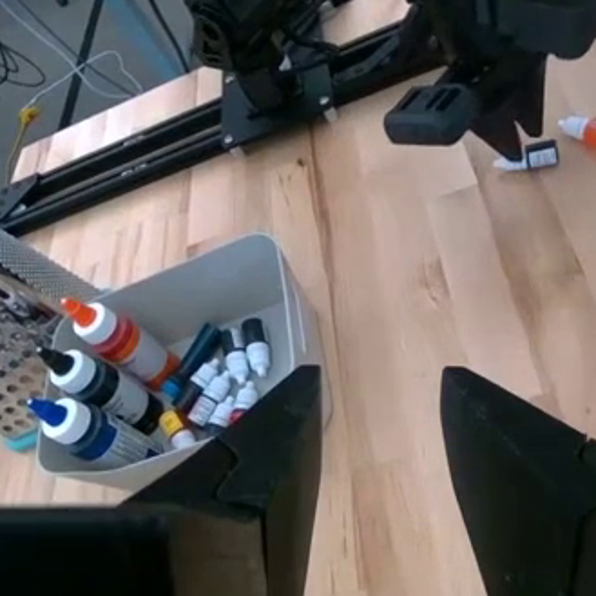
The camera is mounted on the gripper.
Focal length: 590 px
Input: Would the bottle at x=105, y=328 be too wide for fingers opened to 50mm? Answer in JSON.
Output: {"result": false}
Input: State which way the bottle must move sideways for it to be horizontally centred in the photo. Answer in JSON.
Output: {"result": "right"}
